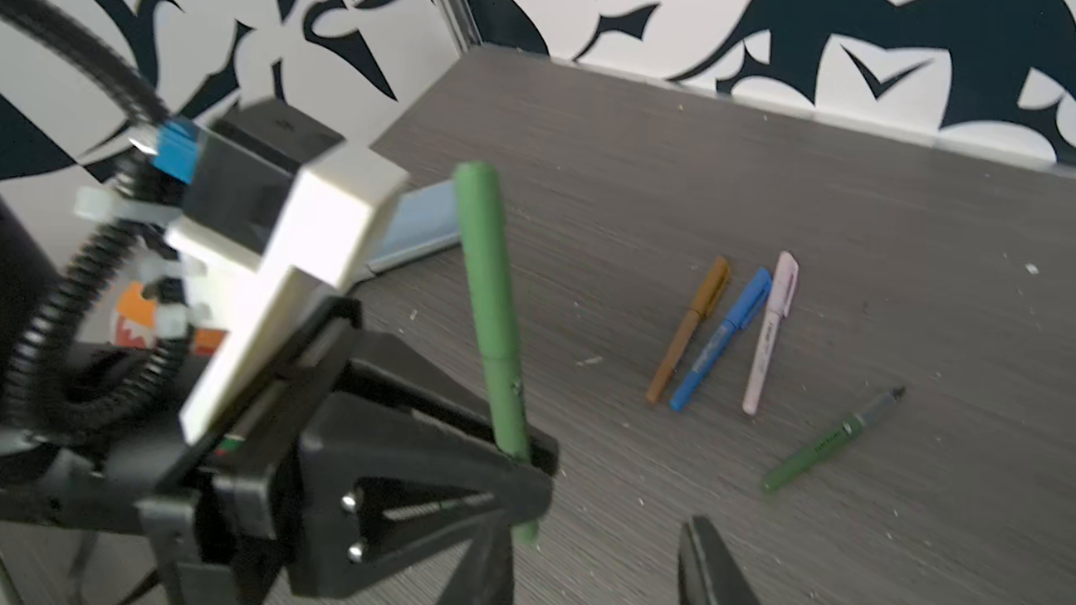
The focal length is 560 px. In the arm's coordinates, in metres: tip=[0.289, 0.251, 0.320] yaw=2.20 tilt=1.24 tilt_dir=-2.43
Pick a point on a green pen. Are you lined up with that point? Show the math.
Green pen: pixel (858, 421)
Going straight down, the gripper lands: below the picture
Gap right in the picture ≈ 0.109 m
Gap up in the picture ≈ 0.151 m
Picture right, in the arm's axes = (cos(yaw), sin(yaw)) = (cos(2.20), sin(2.20)) = (-0.589, 0.808)
Picture up, in the arm's axes = (-sin(yaw), cos(yaw)) = (-0.808, -0.589)
Move = gap right * picture right + gap up * picture up = 0.109 * (-0.589, 0.808) + 0.151 * (-0.808, -0.589) = (-0.186, -0.001) m
New position = tip + move = (0.289, 0.251) + (-0.186, -0.001) = (0.103, 0.250) m
Length of the move = sqrt((-0.186)^2 + (-0.001)^2) = 0.186 m
Lined up (within 0.02 m)? 0.186 >= 0.02, so no
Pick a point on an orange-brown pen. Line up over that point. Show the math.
Orange-brown pen: pixel (714, 283)
Going straight down, the gripper lands: below the picture
Gap right in the picture ≈ 0.024 m
Gap up in the picture ≈ 0.273 m
Picture right, in the arm's axes = (cos(yaw), sin(yaw)) = (cos(2.20), sin(2.20)) = (-0.589, 0.808)
Picture up, in the arm's axes = (-sin(yaw), cos(yaw)) = (-0.808, -0.589)
Move = gap right * picture right + gap up * picture up = 0.024 * (-0.589, 0.808) + 0.273 * (-0.808, -0.589) = (-0.235, -0.141) m
New position = tip + move = (0.289, 0.251) + (-0.235, -0.141) = (0.054, 0.110) m
Length of the move = sqrt((-0.235)^2 + (-0.141)^2) = 0.274 m
Lined up before the move (within 0.02 m)? 0.274 >= 0.02, so no
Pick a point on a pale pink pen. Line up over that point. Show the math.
Pale pink pen: pixel (786, 275)
Going straight down, the gripper lands: below the picture
Gap right in the picture ≈ 0.085 m
Gap up in the picture ≈ 0.271 m
Picture right, in the arm's axes = (cos(yaw), sin(yaw)) = (cos(2.20), sin(2.20)) = (-0.589, 0.808)
Picture up, in the arm's axes = (-sin(yaw), cos(yaw)) = (-0.808, -0.589)
Move = gap right * picture right + gap up * picture up = 0.085 * (-0.589, 0.808) + 0.271 * (-0.808, -0.589) = (-0.269, -0.091) m
New position = tip + move = (0.289, 0.251) + (-0.269, -0.091) = (0.020, 0.160) m
Length of the move = sqrt((-0.269)^2 + (-0.091)^2) = 0.284 m
Lined up before the move (within 0.02 m)? 0.284 >= 0.02, so no
